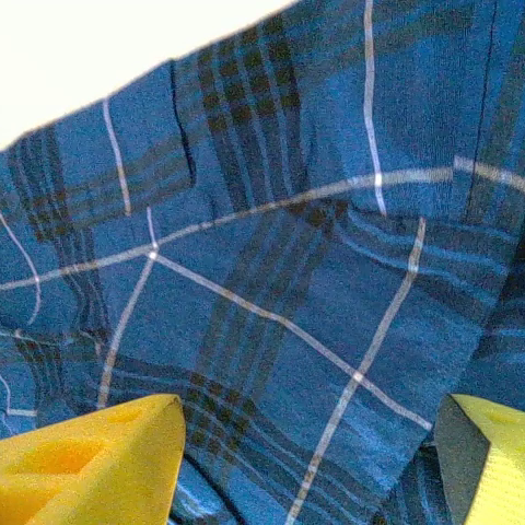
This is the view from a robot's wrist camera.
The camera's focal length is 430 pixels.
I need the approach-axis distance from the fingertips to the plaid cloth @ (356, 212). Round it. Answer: 8 centimetres
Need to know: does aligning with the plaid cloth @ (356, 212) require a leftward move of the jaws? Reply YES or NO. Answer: NO
